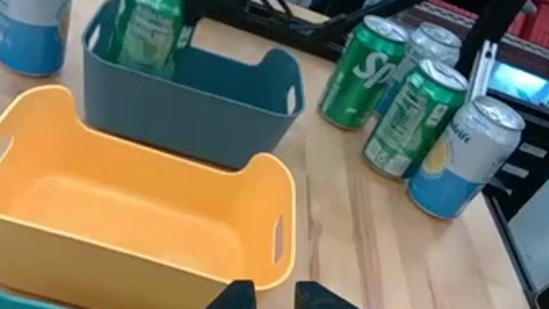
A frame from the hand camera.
Camera-wise, the spot at 540,250 or the spot at 427,250, which is closer?
=> the spot at 427,250
The spot at 435,308 vs the spot at 420,64: is the first one farther from the camera?
=> no
What distance separates the spot at 471,108 from the camera?
=> around 21.3 in
What's the camera depth reading for the spot at 410,244?
=> around 20.8 in
What's the distance to the spot at 90,111 from the camera position?
=> around 18.6 in
